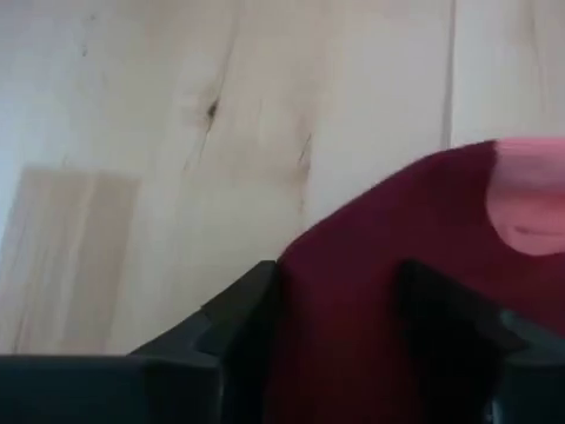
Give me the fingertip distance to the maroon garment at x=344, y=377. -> Right now, the maroon garment is 26 millimeters from the gripper tips.
